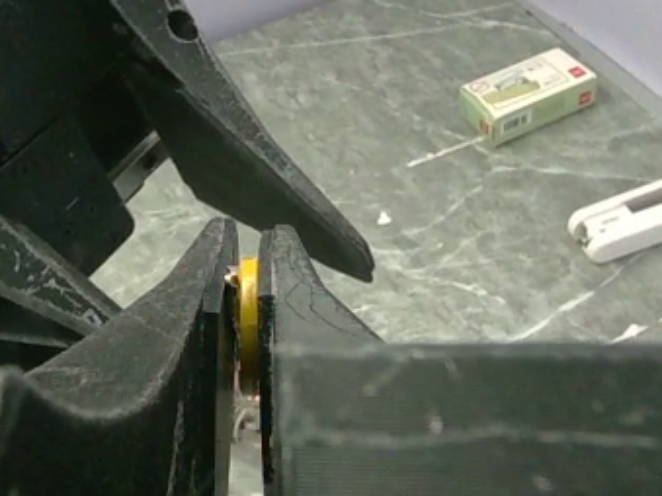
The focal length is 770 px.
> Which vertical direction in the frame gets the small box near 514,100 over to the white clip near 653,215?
Down.
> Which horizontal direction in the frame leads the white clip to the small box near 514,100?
Left.
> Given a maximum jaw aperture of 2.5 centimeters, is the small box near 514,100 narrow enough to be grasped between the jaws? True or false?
False.
